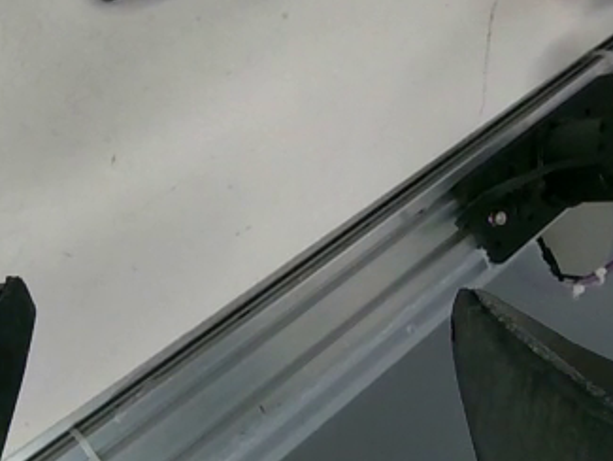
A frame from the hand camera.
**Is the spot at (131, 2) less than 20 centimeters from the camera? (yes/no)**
No.

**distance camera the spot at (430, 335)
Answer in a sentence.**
Its depth is about 53.2 centimeters.

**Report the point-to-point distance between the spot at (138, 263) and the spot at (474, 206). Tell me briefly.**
About 25.2 centimeters, straight-line.

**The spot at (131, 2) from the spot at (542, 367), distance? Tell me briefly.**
roughly 37.0 centimeters

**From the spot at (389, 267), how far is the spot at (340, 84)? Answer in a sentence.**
It comes to 12.9 centimeters.

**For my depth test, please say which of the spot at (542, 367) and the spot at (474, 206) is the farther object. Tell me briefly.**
The spot at (474, 206), by depth.

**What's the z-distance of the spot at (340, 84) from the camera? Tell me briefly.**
Somewhere near 49.2 centimeters.

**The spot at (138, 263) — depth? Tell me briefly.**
Close to 42.0 centimeters.

